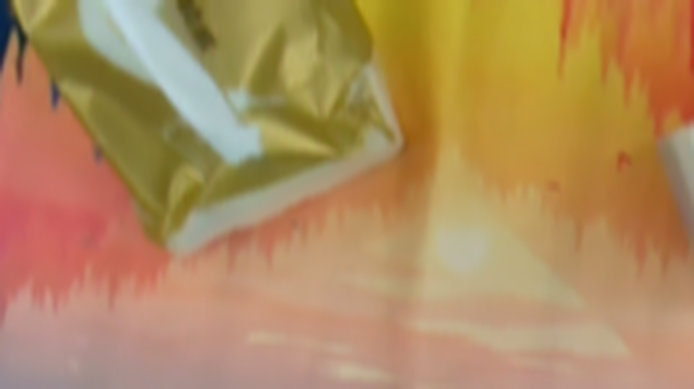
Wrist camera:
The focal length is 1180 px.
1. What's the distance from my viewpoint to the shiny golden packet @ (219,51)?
379 mm.
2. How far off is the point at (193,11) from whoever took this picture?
382 mm.
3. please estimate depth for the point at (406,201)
435 mm.
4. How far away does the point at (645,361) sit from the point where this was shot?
428 mm.
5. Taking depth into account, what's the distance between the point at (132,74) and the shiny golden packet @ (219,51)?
33 mm.
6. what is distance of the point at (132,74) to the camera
395 mm.
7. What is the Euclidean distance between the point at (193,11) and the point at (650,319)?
194 mm.
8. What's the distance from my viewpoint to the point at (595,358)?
429 mm.
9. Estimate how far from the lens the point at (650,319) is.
428 mm.
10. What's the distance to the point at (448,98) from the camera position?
432 mm.
